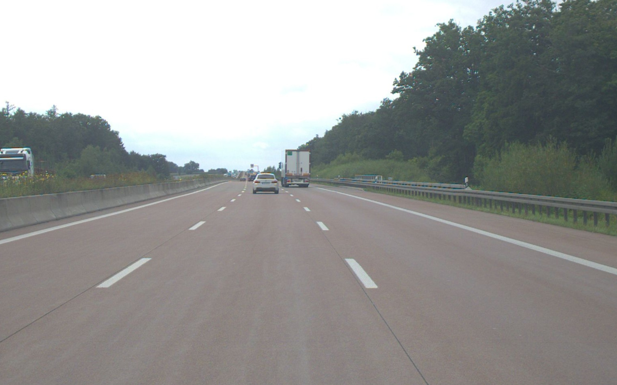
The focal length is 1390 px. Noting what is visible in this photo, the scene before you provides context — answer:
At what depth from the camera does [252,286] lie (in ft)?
59.6

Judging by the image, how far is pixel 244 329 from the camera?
43.7 ft

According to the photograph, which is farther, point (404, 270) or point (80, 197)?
point (80, 197)

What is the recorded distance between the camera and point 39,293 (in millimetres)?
16859

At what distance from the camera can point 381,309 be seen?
1528 centimetres

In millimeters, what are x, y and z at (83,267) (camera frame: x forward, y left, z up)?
(21378, 3464, -1153)

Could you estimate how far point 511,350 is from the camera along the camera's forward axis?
1200 centimetres

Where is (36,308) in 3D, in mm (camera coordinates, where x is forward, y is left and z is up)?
(15186, 2983, -1261)

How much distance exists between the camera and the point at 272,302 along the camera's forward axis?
1613 cm

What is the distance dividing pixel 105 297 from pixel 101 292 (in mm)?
542

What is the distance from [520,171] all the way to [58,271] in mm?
47812

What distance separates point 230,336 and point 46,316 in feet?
8.43

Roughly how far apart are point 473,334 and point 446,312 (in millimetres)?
2006

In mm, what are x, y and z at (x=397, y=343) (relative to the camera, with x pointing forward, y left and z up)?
(12277, -782, -1326)

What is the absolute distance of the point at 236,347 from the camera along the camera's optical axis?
12.1 meters

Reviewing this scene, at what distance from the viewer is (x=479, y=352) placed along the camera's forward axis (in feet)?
38.9

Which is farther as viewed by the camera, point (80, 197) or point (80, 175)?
point (80, 175)

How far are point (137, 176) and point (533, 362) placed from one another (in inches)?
2242

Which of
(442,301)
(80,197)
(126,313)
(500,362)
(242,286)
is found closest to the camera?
(500,362)

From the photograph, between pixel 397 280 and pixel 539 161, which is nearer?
pixel 397 280

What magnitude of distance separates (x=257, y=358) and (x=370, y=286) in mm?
7150

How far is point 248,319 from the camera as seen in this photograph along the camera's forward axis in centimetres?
1417

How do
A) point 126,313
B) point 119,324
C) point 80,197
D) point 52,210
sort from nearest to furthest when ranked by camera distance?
point 119,324 < point 126,313 < point 52,210 < point 80,197
